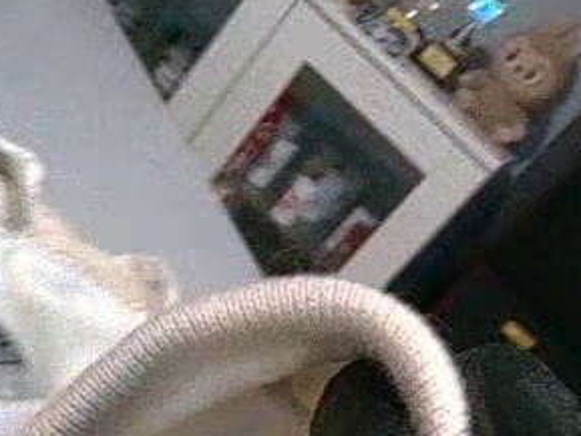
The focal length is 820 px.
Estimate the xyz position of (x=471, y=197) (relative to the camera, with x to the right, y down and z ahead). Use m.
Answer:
(0.263, -0.028, 1.172)

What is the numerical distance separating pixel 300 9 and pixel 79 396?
3.873ft

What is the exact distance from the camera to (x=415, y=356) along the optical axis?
7.2 centimetres

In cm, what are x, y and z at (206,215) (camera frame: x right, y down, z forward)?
(-8.3, 0.0, 81.4)

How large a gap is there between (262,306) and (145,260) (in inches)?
15.22

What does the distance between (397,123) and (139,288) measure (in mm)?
834

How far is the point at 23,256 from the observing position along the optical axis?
335mm

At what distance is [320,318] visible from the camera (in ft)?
0.253

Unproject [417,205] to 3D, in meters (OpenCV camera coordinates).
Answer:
(0.187, -0.016, 1.195)

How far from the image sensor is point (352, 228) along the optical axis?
1.305 metres

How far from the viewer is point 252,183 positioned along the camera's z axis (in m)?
1.354

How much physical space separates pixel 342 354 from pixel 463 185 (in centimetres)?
111.8

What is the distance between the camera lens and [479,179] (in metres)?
1.160

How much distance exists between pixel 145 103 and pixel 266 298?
87.9 cm

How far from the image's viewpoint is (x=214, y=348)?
82mm

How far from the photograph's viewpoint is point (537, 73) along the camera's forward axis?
1395 millimetres

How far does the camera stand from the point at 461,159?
3.819 ft
